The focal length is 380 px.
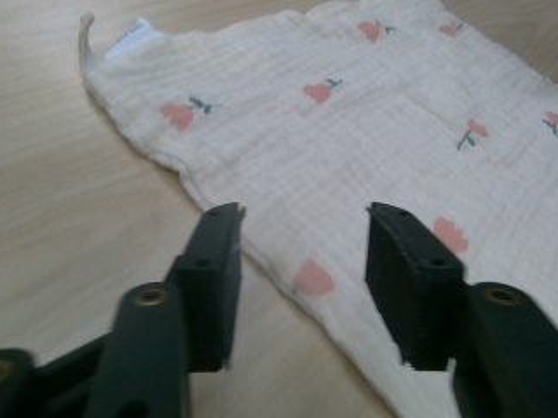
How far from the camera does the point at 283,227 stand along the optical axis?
159 millimetres

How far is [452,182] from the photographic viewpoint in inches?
7.70

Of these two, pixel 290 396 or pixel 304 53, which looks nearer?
pixel 290 396

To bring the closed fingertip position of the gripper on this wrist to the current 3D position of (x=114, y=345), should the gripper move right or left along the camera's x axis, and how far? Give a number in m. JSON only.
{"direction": "left", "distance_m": 0.032}

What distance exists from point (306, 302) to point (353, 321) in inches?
0.77

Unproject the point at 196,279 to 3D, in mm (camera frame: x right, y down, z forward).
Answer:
(-16, 14, 73)

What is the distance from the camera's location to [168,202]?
151 mm

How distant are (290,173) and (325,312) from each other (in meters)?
0.07

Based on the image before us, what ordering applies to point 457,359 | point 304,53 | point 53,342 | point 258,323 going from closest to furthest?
point 457,359, point 53,342, point 258,323, point 304,53

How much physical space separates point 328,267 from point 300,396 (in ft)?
0.16

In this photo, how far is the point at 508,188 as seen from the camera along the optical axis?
0.20 meters

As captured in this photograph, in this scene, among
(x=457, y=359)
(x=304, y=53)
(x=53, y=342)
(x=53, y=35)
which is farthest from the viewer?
(x=304, y=53)

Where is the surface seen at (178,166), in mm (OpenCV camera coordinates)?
(-43, -18, 161)

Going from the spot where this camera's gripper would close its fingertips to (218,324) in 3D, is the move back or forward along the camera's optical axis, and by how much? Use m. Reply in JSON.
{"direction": "back", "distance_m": 0.039}

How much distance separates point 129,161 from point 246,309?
3.08 inches

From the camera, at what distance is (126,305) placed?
67mm

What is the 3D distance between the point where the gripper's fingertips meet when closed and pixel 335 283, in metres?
0.05

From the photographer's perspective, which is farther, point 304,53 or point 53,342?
point 304,53

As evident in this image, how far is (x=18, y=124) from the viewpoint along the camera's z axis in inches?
5.98

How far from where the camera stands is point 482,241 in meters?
0.18

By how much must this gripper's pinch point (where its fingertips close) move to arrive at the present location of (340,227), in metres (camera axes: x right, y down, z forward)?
(0.020, 0.000, 0.053)

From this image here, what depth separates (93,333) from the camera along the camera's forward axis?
0.393ft

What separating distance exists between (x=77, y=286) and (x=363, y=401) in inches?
4.16

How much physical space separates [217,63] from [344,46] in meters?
0.09

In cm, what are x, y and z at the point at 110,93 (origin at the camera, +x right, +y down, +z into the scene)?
(-7.9, -5.4, 17.4)

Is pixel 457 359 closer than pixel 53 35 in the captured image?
Yes

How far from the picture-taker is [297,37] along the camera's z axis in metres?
0.24
